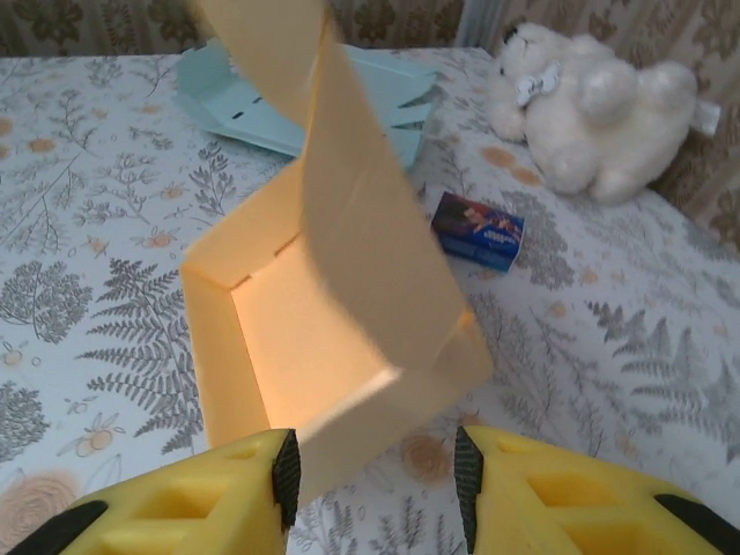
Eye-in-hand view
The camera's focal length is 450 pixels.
Is the teddy more than 10 inches in width?
[1] Yes [2] No
2
Ranking the teddy and the paper box seen at (335,332) by distance from the camera, which comes out farther?
[1] the teddy [2] the paper box
1
